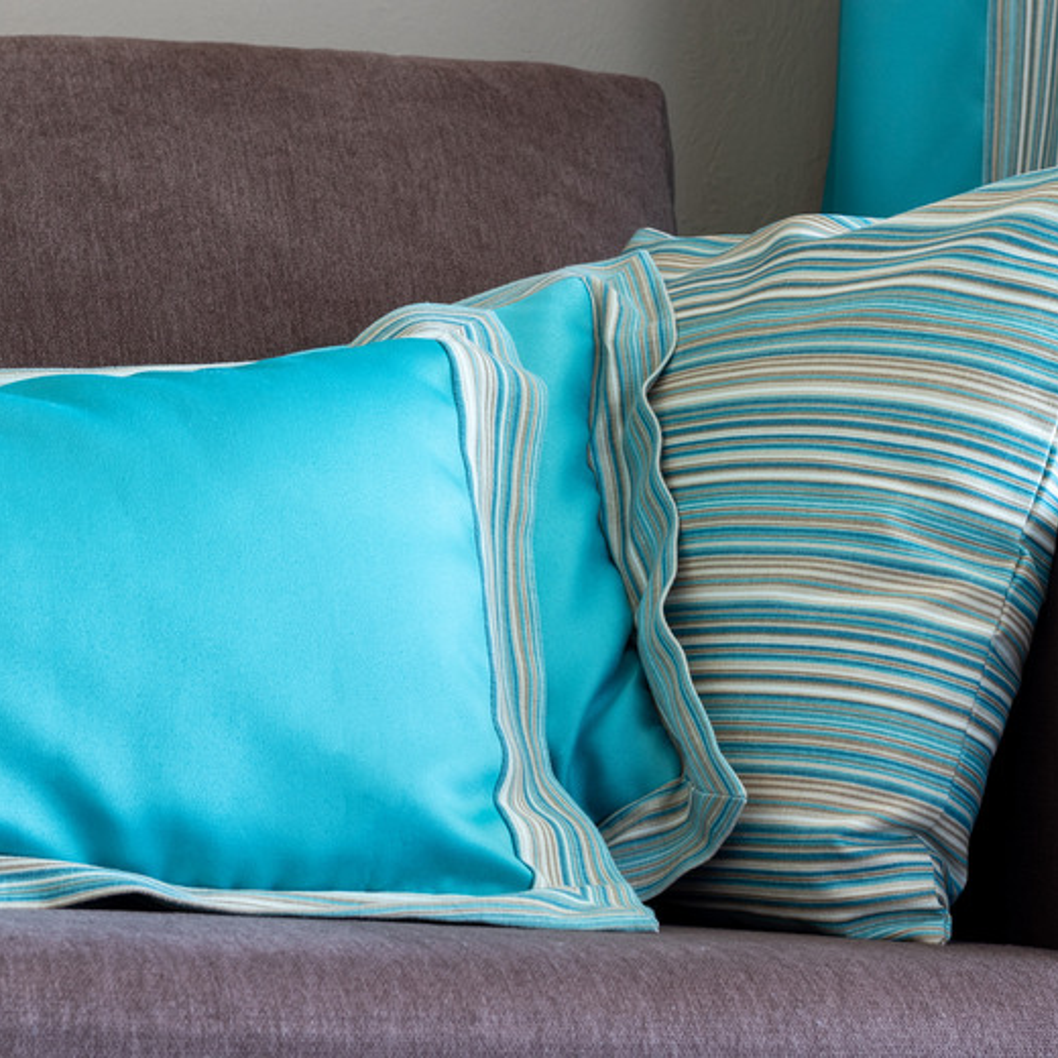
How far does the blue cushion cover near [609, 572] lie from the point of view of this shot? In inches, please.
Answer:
56.6
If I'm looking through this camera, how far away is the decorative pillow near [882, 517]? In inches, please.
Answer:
53.2
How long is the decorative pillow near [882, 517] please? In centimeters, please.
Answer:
41.7
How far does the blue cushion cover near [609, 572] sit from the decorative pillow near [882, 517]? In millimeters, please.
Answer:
177
